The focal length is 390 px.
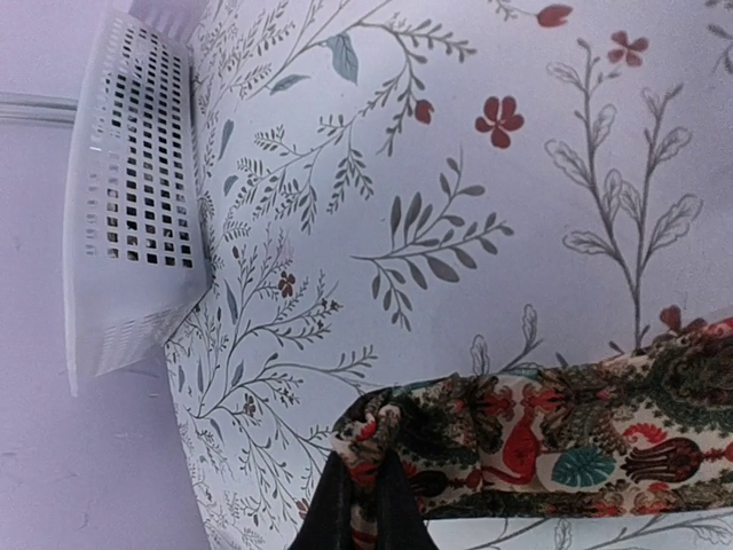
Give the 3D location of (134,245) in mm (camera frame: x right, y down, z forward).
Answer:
(-142, -15, 214)

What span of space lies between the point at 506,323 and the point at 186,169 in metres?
0.264

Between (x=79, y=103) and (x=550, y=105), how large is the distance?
0.903 feet

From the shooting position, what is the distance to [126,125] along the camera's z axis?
238mm

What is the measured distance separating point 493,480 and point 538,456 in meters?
0.017

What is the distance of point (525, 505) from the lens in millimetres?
91

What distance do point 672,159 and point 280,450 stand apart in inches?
8.71

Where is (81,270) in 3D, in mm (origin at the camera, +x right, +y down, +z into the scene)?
(-152, 1, 174)

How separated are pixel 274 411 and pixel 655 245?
0.196m

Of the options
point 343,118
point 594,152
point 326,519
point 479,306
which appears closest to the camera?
point 326,519

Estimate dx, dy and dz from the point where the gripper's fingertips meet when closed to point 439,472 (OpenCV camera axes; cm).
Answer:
(2.1, 0.5, 0.3)

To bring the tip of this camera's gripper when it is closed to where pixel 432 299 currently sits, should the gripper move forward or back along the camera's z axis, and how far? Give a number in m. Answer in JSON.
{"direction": "forward", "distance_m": 0.035}

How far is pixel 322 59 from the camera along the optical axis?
175 millimetres

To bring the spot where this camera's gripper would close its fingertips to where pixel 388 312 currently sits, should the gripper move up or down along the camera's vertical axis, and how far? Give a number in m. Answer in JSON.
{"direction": "up", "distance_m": 0.036}

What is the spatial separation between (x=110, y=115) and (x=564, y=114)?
11.09 inches

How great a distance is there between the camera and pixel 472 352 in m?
0.117

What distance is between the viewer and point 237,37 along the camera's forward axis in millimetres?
258

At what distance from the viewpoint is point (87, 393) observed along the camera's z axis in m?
0.356

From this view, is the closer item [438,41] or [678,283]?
[678,283]

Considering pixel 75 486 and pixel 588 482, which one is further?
pixel 75 486

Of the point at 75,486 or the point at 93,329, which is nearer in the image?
the point at 93,329

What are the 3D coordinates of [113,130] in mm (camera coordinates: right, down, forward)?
(-176, -98, 226)

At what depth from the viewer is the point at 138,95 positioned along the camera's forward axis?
0.256 metres

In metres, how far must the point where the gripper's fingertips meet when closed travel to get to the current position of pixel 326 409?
0.079

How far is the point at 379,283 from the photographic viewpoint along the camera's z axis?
0.147 metres

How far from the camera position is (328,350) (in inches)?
6.67

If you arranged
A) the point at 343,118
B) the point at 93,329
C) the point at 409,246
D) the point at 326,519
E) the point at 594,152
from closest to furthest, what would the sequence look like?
the point at 326,519
the point at 594,152
the point at 409,246
the point at 343,118
the point at 93,329
